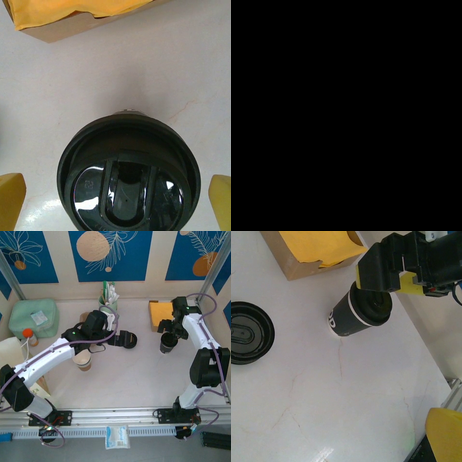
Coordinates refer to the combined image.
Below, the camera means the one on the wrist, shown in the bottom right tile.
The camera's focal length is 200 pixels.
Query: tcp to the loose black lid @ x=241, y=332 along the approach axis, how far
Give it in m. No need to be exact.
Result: 0.21 metres in the pointing direction.
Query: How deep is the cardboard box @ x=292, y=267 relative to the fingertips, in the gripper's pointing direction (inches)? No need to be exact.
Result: That'd be 13 inches.
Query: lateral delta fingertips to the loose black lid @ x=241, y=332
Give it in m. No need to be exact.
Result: Looks like 0.13 metres left.
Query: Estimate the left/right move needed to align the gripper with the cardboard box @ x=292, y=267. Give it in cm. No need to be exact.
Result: Estimate: 6 centimetres left.
